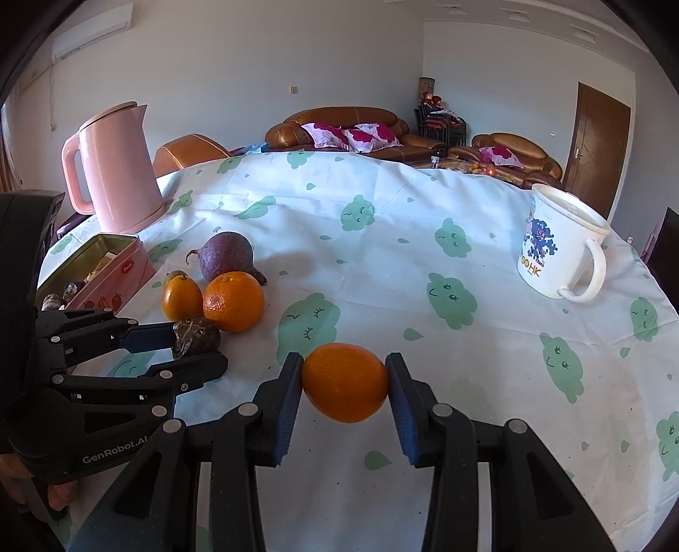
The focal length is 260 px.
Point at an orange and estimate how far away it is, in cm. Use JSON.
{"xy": [345, 380], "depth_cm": 10.0}
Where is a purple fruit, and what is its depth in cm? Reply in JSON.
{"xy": [227, 252], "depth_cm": 19.2}
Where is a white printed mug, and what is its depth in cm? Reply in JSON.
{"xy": [552, 236], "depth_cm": 17.9}
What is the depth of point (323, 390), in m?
0.101
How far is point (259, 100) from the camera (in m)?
2.010
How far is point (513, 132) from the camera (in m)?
2.632
